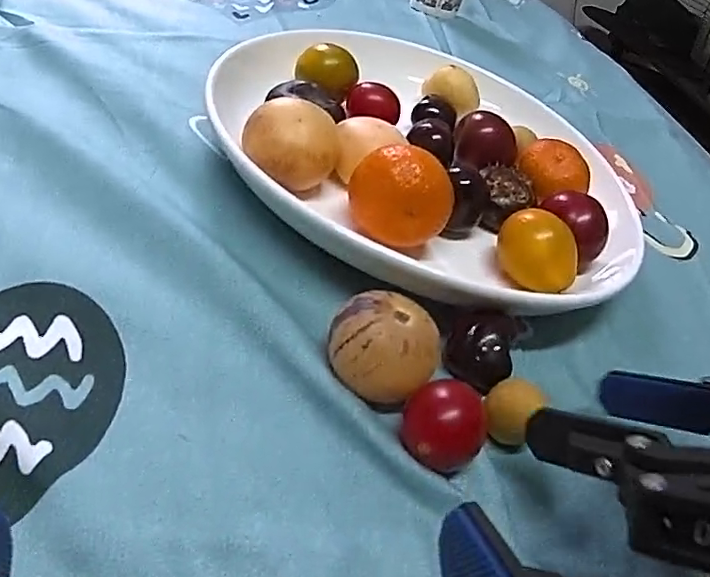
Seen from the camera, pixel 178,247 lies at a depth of twenty-five centimetres.
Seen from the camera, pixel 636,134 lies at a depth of fifty-two centimetres.
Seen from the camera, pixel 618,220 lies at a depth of thirty-five centimetres.
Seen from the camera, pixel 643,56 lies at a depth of one hundred twenty centimetres.
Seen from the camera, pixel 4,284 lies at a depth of twenty-one centimetres.
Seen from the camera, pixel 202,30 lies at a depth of forty-four centimetres.
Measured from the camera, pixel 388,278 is twenty-five centimetres away.
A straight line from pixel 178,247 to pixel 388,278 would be nine centimetres long.
